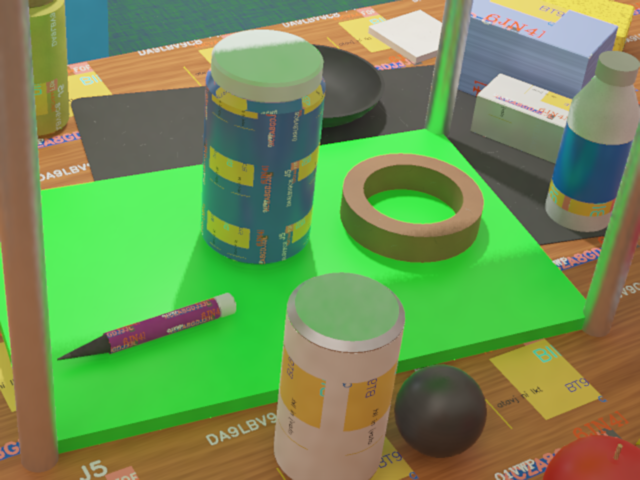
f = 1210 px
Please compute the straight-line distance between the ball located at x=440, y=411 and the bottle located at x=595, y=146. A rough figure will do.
29 cm
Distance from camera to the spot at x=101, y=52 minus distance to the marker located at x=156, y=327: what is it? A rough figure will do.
147 cm
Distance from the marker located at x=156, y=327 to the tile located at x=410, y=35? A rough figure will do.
50 cm
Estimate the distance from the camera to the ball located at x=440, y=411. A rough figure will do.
71 cm
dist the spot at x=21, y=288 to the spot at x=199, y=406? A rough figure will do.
17 cm
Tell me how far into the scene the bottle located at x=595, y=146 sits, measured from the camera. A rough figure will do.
90 cm
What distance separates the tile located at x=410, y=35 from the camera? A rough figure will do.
117 cm
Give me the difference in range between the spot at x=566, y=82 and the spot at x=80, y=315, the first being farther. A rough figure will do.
24 cm
